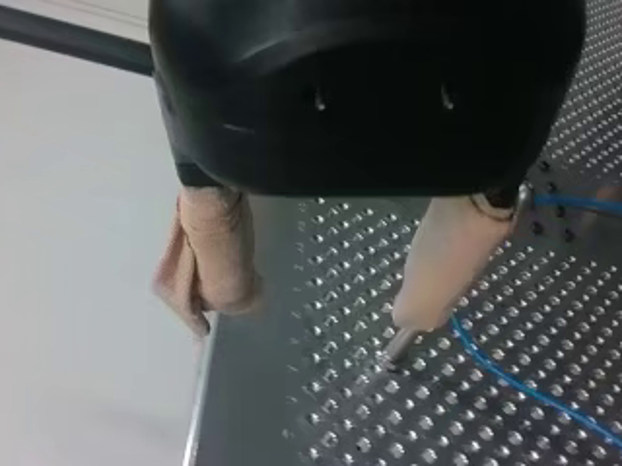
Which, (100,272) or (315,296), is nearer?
(100,272)

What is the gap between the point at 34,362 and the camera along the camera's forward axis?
0.308 metres

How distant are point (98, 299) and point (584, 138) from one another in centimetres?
52.9

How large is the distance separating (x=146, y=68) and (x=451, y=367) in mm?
364

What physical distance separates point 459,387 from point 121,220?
24.6 cm

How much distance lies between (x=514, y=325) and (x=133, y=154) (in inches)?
12.02

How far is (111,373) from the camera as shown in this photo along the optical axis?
31.5 cm

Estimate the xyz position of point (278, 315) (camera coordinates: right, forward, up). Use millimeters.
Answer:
(-20, 372, -52)

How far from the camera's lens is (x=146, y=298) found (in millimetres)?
355

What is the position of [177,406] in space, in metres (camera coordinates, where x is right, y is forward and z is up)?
(-0.071, 0.313, -0.093)

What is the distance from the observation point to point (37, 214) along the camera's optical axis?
37.8 centimetres

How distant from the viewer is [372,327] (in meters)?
0.387

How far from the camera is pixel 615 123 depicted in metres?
0.684

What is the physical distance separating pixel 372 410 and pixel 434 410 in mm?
44

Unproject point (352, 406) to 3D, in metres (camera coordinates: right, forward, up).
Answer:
(0.024, 0.344, -0.102)

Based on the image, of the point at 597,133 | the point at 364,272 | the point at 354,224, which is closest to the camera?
the point at 364,272

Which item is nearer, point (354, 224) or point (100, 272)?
point (100, 272)

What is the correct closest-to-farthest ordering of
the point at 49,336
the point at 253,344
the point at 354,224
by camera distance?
the point at 49,336, the point at 253,344, the point at 354,224

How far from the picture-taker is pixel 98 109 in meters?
0.468

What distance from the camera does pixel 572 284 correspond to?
477mm

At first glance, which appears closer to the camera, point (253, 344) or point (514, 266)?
point (253, 344)

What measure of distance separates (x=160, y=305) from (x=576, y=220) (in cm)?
37.9

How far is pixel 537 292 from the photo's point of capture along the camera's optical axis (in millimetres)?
457
